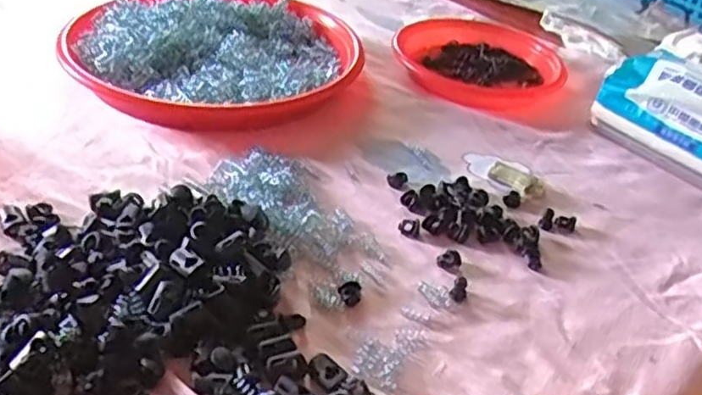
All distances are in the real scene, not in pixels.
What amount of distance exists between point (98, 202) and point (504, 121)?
1.162 feet

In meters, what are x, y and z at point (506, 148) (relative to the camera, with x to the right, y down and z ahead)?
(0.130, -0.041, 0.555)

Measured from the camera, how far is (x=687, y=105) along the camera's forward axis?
0.55 meters

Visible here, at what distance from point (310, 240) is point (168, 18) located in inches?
11.72

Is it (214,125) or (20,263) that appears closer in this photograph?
(20,263)

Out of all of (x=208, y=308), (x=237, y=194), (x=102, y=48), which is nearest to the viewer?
(x=208, y=308)

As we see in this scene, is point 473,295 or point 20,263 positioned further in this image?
point 473,295

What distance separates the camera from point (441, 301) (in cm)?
38.9

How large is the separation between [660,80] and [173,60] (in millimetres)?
413

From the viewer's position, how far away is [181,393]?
0.31m

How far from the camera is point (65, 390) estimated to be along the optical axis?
1.011 feet

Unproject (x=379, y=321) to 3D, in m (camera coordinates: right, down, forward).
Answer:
(0.016, 0.070, 0.373)

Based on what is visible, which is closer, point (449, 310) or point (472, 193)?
point (449, 310)

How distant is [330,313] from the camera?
1.217ft

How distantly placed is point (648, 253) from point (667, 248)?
0.02 m

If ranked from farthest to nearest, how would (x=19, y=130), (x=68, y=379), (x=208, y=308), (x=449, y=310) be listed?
(x=19, y=130) → (x=449, y=310) → (x=208, y=308) → (x=68, y=379)

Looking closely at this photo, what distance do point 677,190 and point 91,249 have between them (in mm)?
454

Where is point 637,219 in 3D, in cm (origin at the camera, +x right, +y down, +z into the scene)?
(21.3, 1.6, 49.1)

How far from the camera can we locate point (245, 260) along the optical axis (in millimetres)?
367

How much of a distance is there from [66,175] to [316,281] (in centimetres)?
19.4

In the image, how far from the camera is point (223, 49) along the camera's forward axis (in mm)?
575

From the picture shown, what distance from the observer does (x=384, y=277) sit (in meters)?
0.40

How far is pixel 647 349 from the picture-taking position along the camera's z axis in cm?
37.9
